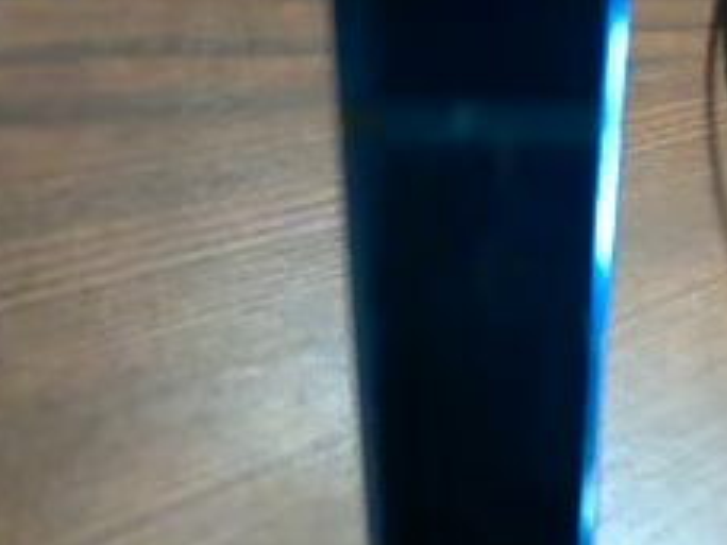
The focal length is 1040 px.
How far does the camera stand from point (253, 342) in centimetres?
20.3

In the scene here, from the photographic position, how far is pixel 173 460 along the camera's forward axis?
0.195 metres

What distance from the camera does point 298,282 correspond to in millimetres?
209

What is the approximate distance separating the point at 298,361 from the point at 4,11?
0.084 meters

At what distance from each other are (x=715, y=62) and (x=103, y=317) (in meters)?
0.198

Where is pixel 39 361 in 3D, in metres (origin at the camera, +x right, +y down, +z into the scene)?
(-0.052, 0.015, 0.178)

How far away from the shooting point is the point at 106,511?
187 mm

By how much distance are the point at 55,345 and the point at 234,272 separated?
0.035 meters

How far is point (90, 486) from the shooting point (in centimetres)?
18.5

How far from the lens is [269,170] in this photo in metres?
0.203

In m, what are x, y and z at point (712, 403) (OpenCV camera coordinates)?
(0.106, 0.040, 0.306)

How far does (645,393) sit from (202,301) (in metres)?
0.141

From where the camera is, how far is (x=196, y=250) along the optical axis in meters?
0.194

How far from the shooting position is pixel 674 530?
0.296 meters

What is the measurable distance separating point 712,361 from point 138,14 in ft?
0.660

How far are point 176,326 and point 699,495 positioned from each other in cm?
18.3

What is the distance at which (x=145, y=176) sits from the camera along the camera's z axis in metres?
0.187

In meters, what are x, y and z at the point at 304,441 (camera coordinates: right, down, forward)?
(-0.011, 0.034, 0.212)
